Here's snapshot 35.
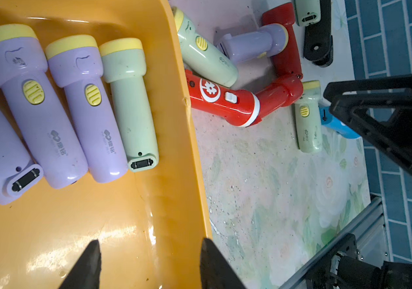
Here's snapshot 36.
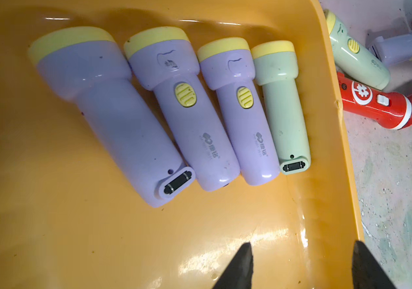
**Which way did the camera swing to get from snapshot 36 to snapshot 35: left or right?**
right

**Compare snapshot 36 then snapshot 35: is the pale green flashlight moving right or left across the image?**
left

